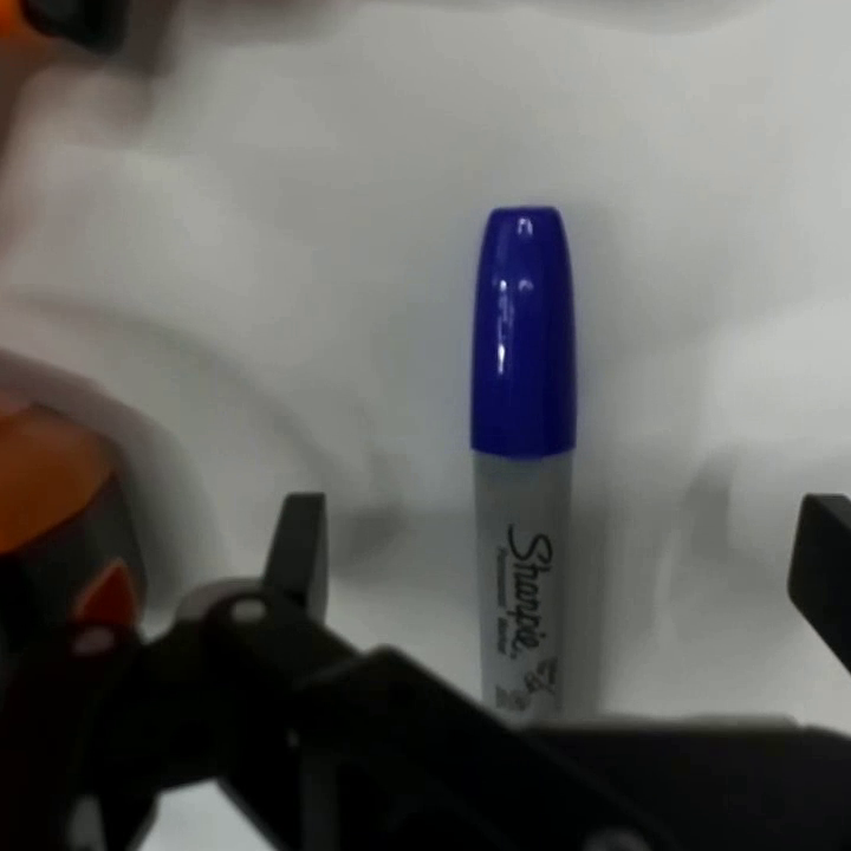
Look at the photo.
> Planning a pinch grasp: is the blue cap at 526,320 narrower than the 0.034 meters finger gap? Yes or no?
yes
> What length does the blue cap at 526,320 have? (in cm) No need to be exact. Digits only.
5
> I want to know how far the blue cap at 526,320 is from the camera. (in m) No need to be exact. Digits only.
0.16
